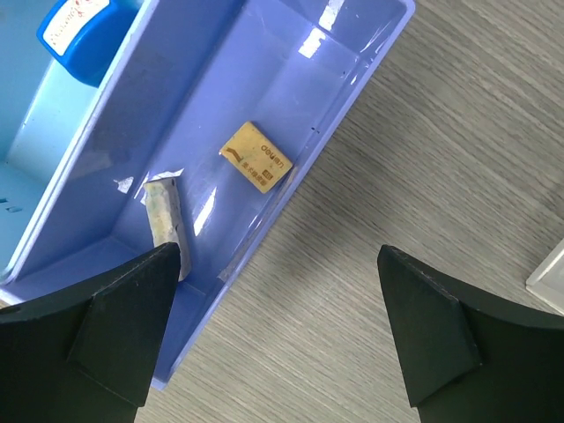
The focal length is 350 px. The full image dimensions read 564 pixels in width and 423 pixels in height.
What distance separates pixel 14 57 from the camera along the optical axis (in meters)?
0.165

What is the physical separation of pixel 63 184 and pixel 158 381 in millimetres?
83

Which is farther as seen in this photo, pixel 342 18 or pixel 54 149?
pixel 54 149

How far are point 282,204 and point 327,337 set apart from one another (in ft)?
0.385

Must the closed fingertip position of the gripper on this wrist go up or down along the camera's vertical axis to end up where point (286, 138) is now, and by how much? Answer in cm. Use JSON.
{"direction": "up", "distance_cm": 5.7}

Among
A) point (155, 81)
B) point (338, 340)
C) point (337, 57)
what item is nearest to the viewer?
point (155, 81)

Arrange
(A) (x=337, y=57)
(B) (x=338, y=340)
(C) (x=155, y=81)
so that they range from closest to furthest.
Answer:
(C) (x=155, y=81)
(A) (x=337, y=57)
(B) (x=338, y=340)

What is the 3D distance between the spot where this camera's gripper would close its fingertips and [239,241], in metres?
0.053

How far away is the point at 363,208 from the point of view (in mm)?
193

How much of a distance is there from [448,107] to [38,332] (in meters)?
0.193

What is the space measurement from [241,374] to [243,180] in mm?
122

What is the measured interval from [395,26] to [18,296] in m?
0.166

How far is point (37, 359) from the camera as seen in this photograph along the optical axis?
0.065 metres

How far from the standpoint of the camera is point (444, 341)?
88mm

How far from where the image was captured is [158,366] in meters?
0.136

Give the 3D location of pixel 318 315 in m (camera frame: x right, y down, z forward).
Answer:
(0.021, 0.063, 0.206)

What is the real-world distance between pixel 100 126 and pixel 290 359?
166mm

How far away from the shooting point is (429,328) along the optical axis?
0.097m

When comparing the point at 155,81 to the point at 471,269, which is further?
the point at 471,269

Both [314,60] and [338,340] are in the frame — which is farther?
[338,340]

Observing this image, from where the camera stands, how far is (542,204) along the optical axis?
0.186 m

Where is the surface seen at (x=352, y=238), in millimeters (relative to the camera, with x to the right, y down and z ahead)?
(39, 15, 196)

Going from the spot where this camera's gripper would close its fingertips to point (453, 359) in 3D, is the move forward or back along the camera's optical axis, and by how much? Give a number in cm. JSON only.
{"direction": "back", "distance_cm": 6.6}

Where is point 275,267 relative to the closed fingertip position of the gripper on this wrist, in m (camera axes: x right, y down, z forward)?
(-0.002, 0.015, 0.053)

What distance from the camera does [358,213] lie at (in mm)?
194

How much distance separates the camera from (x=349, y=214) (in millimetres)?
194

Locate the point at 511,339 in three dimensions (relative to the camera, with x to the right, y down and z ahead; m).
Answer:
(0.042, 0.024, 0.062)
